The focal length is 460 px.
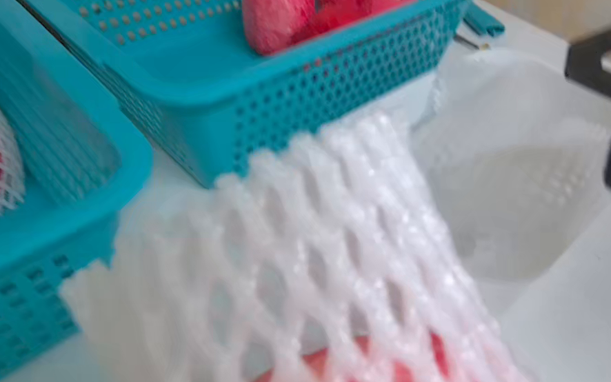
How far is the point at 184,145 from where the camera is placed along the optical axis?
1.050ft

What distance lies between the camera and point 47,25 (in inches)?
13.33

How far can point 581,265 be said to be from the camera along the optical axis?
1.025ft

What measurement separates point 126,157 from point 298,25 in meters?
0.268

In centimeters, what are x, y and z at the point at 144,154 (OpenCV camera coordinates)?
(-7.1, -1.5, 22.8)

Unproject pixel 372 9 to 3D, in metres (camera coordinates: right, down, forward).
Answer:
(0.066, -0.156, 0.434)

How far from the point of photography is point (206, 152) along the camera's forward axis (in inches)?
12.46

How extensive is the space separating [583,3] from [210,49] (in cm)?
48.8

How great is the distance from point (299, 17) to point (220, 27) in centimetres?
11.4

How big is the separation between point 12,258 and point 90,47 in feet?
0.466

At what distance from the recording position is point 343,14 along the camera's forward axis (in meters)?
0.432

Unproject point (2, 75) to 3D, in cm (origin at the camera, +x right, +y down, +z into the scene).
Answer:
(-18.7, -6.7, 33.6)

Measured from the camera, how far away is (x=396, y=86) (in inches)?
16.47

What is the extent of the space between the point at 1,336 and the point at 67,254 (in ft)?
0.164

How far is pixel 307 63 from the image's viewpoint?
0.972 ft

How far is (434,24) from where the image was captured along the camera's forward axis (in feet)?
1.289

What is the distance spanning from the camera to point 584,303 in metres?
0.290
